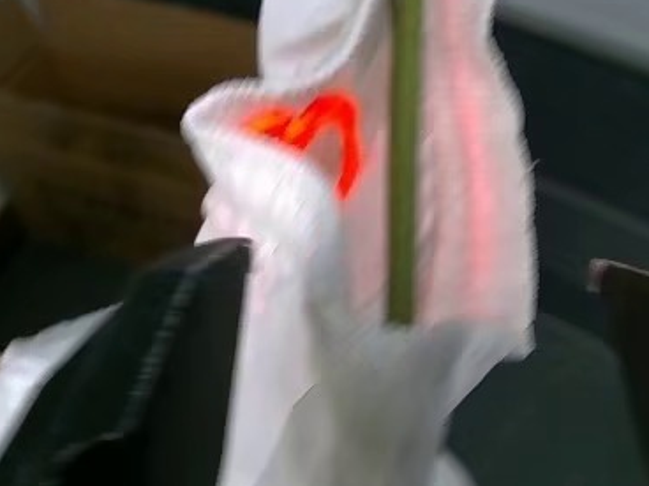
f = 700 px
Q: Could you tell me how far apart the spot at 166,363 and the spot at 410,125 really are? Measure in centimetres.
A: 8.9
Q: Tell me the distance from the viewpoint to the spot at 410,125. Measure in centimetres.
A: 14.3
Q: How far away does the spot at 140,416 sit from the point where this was shot? Measure in centimetres.
A: 6.3
Q: Check if the spot at 332,124 is closer to camera than the spot at 166,363. Write 1 for yes and 0 for no.
A: 0
